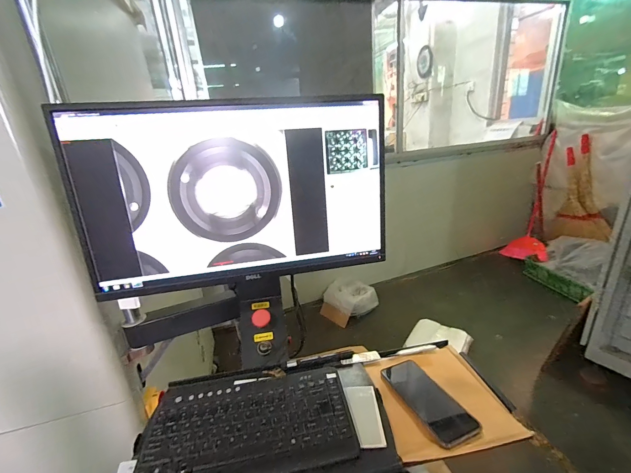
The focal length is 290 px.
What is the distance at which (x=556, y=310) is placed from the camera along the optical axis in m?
1.90

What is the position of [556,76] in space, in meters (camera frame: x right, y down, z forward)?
(1.743, -1.155, 2.126)

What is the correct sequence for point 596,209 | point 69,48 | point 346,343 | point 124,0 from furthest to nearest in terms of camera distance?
point 596,209
point 346,343
point 69,48
point 124,0

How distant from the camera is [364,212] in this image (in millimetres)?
593

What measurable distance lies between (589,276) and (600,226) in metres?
0.55

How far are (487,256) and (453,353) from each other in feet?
6.75

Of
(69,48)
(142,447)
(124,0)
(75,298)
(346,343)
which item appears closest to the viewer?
(142,447)

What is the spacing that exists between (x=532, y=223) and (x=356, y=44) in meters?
1.90

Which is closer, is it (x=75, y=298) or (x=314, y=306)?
(x=75, y=298)

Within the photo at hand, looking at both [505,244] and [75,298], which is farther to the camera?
[505,244]

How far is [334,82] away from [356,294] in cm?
176.0

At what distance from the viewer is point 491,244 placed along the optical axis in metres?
2.39

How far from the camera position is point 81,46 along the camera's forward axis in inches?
48.99

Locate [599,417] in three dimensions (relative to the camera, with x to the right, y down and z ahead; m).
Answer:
(1.308, 0.835, 1.352)

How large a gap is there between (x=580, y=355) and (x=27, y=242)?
2.08m

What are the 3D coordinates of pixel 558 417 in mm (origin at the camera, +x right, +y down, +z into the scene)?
(1205, 900, 1456)

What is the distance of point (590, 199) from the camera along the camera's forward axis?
7.133 feet

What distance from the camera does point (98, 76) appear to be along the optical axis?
4.324 feet

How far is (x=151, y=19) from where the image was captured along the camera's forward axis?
4.925 ft

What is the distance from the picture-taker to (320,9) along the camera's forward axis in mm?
2006

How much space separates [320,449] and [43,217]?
608 millimetres

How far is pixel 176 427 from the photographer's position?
46.3 cm
